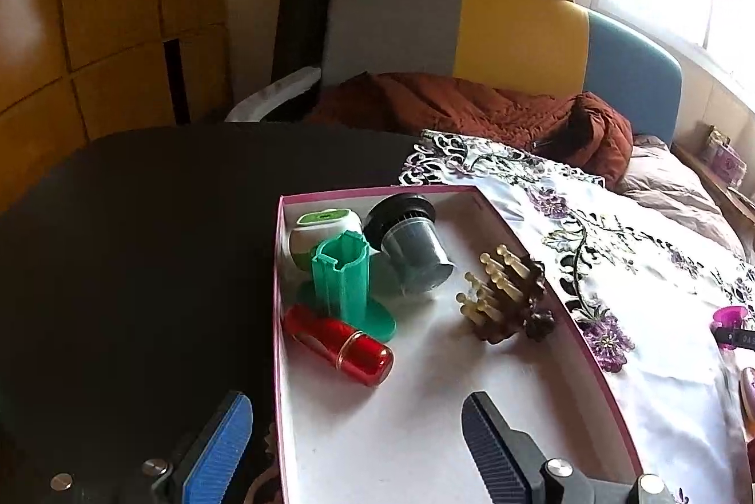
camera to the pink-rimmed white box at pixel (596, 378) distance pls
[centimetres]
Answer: 18.1
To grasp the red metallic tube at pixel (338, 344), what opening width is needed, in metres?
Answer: 0.025
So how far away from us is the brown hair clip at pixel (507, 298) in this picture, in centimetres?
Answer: 20.0
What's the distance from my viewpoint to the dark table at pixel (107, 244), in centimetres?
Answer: 30.3
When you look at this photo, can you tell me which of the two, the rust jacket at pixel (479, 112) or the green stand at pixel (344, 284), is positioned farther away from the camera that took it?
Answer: rust jacket
